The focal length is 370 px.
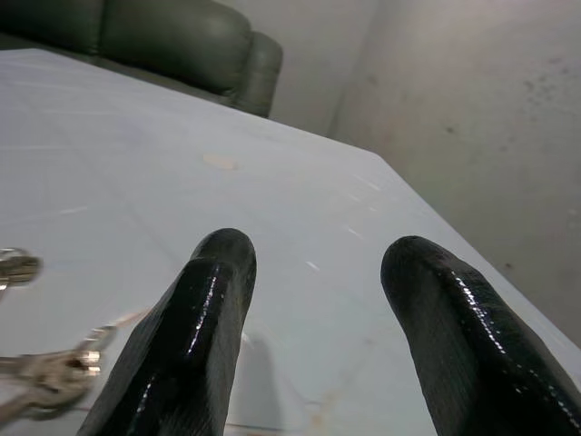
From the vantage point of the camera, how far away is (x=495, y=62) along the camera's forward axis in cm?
88.3

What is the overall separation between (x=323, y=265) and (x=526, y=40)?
0.833 meters

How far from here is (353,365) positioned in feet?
0.715

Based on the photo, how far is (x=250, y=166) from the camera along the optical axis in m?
0.502

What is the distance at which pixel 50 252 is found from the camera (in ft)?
0.717

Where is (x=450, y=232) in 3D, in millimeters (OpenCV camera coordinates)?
(235, 24, 560)

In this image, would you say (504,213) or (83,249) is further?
(504,213)

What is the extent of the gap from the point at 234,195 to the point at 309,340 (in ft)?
0.681

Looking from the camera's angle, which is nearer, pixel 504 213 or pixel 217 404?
pixel 217 404

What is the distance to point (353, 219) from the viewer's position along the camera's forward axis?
45.6 cm

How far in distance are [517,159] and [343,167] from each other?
399mm

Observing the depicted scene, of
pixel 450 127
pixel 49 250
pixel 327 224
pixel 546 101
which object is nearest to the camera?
pixel 49 250

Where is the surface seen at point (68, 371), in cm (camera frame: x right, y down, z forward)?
(-9.5, 6.4, 15.2)

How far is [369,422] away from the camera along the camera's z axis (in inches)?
7.24

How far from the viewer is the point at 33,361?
0.152 meters

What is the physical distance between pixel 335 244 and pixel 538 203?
0.606 metres

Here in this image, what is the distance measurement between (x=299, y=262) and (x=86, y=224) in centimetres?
16.4

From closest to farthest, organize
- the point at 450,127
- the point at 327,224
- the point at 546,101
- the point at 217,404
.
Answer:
the point at 217,404, the point at 327,224, the point at 546,101, the point at 450,127

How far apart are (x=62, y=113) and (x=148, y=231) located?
269mm

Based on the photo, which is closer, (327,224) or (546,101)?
(327,224)

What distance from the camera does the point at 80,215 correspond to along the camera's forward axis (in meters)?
0.265

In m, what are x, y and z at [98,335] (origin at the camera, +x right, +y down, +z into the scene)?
(-0.095, 0.057, 0.176)

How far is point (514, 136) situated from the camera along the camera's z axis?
80.7 cm
